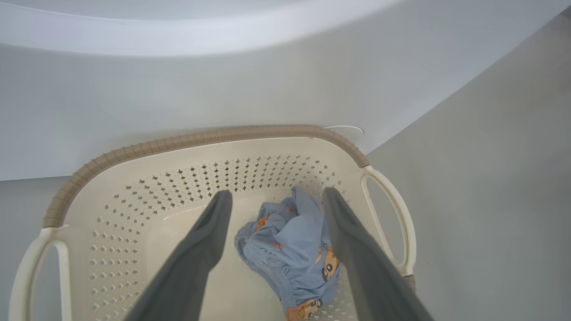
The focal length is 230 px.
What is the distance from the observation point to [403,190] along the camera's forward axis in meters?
0.396

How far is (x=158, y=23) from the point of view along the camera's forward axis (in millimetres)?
133

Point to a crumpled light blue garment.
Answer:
(293, 253)

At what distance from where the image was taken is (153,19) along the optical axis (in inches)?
5.15

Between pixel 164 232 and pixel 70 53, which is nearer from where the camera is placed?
pixel 70 53

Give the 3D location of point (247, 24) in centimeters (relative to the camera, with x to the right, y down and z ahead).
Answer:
(-2.5, -8.8, 14.4)

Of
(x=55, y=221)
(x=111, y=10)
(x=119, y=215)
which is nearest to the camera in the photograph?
(x=111, y=10)

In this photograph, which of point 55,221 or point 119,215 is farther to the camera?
point 119,215

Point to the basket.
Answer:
[209, 137]

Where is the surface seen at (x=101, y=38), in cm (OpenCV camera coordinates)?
(-10.9, -7.2, 12.8)

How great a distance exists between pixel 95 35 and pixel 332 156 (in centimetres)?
22.7

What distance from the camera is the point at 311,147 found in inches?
10.60

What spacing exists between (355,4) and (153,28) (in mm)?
125

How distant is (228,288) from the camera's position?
11.50 inches

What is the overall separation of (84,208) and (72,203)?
0.013m

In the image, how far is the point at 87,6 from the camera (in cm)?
11.5

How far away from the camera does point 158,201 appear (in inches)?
10.82

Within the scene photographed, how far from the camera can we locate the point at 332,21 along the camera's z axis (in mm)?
144

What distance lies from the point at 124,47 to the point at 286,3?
0.339 feet

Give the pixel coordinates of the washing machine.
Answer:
(218, 85)
